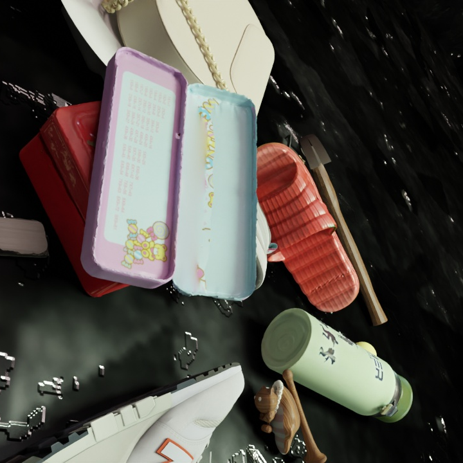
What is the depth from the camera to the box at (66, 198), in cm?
55.1
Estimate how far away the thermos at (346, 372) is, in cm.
73.1
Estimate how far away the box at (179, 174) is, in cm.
51.6
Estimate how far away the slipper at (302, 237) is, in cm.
77.1
